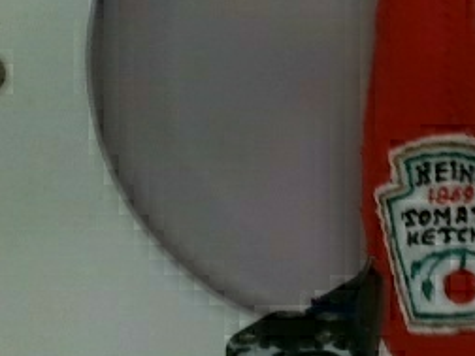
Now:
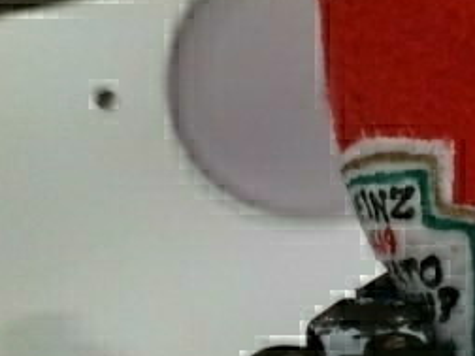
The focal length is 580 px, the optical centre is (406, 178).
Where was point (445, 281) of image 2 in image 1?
moved
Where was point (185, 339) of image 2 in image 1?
out of view
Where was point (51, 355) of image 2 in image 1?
out of view
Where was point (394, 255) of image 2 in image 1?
moved
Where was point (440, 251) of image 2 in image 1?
moved
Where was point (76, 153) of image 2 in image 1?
out of view
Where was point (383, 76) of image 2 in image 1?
moved
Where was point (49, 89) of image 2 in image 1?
out of view
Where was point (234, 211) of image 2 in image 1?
out of view
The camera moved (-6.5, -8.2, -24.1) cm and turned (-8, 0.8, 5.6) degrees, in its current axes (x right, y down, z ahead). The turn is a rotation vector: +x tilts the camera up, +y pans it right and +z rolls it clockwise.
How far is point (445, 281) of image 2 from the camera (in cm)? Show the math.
Same point in image 1: it moved, so can't triangulate
Depth: about 13.3 cm
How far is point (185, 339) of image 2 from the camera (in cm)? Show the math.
Same point in image 1: out of view, so can't triangulate
Depth: about 48.8 cm
